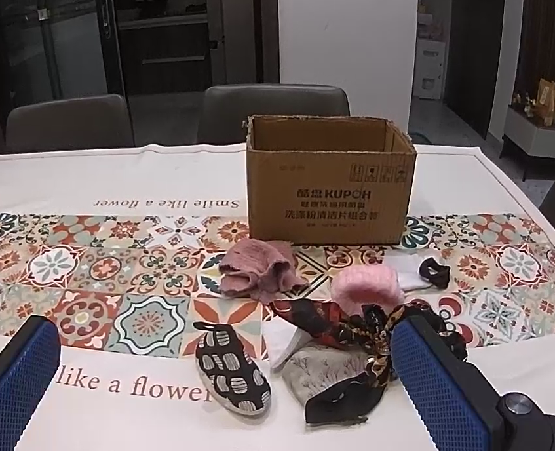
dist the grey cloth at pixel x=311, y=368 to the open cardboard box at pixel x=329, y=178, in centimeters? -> 24.8 cm
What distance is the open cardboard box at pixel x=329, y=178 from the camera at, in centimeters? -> 52.7 cm
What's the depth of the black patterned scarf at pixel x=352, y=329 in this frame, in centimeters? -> 40.8 cm
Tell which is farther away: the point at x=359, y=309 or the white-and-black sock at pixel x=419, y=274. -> The white-and-black sock at pixel x=419, y=274
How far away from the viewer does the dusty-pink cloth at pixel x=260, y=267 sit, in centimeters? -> 51.0 cm
